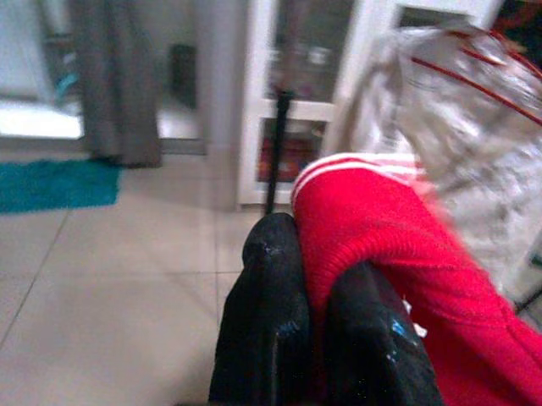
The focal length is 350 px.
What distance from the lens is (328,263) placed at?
6.8cm

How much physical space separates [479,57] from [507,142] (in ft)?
0.488

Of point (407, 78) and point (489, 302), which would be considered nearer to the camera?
point (489, 302)

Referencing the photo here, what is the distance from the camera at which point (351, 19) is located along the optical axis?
3.268 feet

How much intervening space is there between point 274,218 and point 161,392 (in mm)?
913

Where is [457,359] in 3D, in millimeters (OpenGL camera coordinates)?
(41, -35, -78)

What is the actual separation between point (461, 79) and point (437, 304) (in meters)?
0.621

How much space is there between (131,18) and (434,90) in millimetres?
958

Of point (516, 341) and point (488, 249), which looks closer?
point (516, 341)

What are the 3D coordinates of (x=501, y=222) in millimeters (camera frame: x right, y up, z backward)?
(378, -32, -584)

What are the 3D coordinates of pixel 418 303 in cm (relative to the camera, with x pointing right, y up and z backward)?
(3.0, -2.1, -7.4)

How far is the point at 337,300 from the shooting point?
0.200 feet

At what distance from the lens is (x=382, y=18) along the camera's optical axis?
3.290ft

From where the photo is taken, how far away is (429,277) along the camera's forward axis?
70mm

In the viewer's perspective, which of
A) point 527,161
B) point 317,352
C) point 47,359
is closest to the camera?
point 317,352

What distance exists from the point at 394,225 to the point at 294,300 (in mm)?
25

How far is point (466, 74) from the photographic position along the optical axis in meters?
0.578

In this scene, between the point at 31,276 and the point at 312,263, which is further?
the point at 31,276

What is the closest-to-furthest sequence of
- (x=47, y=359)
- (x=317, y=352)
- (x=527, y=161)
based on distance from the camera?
(x=317, y=352) → (x=527, y=161) → (x=47, y=359)

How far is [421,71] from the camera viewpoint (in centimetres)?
60.4

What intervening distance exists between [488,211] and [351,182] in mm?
612

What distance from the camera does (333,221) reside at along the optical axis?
0.074 meters

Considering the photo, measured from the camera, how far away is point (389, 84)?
60.1 cm
